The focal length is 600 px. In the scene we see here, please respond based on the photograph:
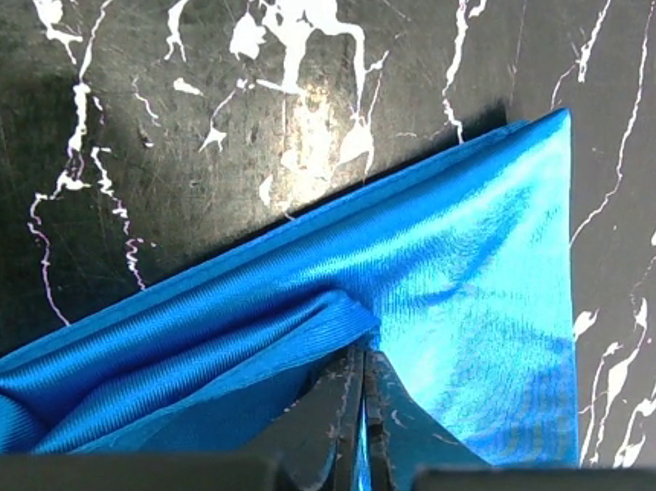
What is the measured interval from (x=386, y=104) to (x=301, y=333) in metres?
0.056

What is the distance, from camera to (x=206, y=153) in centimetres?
12.1

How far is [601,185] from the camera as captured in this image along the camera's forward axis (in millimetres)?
191

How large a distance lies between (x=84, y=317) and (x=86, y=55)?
0.049 metres

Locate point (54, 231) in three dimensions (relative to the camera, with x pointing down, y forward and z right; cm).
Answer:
(-0.2, 11.2, -4.9)

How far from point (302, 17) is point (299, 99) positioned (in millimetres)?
16

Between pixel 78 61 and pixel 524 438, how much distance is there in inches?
6.86

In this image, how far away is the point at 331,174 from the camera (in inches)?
5.42

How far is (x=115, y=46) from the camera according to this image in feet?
0.354

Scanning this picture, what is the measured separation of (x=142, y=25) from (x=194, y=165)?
0.026m

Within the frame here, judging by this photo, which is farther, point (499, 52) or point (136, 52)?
point (499, 52)

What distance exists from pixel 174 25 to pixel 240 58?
0.53 inches

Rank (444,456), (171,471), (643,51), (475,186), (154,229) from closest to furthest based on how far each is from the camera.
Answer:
(171,471) < (444,456) < (154,229) < (475,186) < (643,51)

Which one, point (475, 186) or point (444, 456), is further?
point (475, 186)

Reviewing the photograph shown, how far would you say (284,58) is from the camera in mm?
124

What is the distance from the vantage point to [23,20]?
100mm

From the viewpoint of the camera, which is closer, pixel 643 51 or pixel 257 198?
pixel 257 198

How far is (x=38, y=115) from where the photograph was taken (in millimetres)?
105

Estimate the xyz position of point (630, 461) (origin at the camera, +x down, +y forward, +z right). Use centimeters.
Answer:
(10.6, 27.4, 14.9)

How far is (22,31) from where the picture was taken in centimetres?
10.0

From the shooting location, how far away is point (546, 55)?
0.526 feet

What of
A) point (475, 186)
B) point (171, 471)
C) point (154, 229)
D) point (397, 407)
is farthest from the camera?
point (475, 186)

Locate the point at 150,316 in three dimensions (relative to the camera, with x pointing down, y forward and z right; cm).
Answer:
(1.4, 12.1, -3.5)
